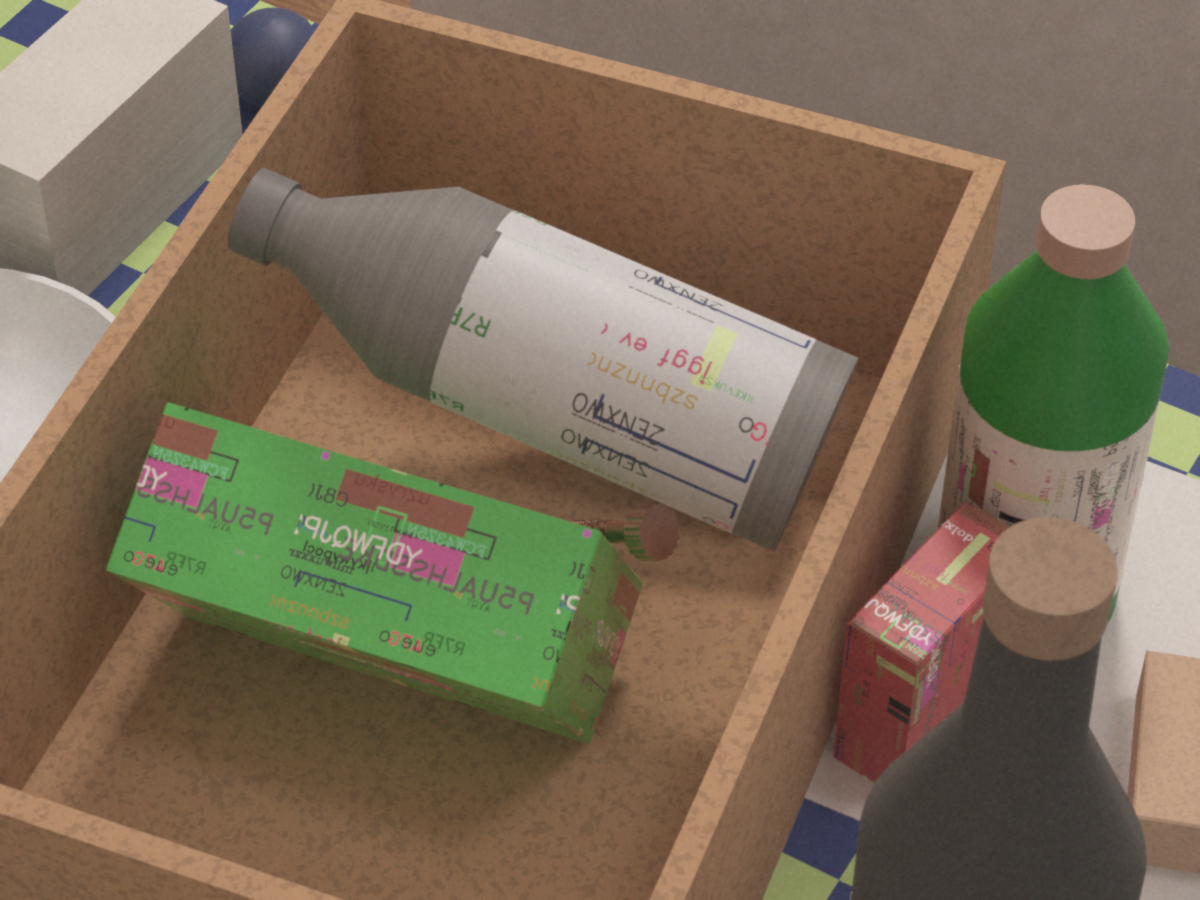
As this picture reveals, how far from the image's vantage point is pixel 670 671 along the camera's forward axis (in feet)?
3.455

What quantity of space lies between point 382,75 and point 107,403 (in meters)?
0.204

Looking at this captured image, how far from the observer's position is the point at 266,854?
39.38 inches

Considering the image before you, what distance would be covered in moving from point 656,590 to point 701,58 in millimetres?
599

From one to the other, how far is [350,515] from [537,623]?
0.074 metres

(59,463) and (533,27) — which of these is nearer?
(59,463)

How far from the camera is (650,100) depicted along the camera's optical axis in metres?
1.090

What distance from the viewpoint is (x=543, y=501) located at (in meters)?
1.106

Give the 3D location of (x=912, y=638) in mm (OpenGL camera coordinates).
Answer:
(102, -62, -970)

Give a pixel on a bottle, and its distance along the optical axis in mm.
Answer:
[562, 345], 948 mm

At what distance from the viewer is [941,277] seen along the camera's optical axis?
1.020m

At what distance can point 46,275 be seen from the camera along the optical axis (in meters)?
1.159

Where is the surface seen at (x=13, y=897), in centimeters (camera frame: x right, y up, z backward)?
(-17.9, -13.6, -90.4)

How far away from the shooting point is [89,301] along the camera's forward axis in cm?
112.9

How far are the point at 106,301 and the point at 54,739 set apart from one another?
21.8cm

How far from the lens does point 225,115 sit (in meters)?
1.220

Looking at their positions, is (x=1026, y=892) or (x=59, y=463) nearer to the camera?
(x=1026, y=892)

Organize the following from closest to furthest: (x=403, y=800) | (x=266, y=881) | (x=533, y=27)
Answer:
1. (x=266, y=881)
2. (x=403, y=800)
3. (x=533, y=27)
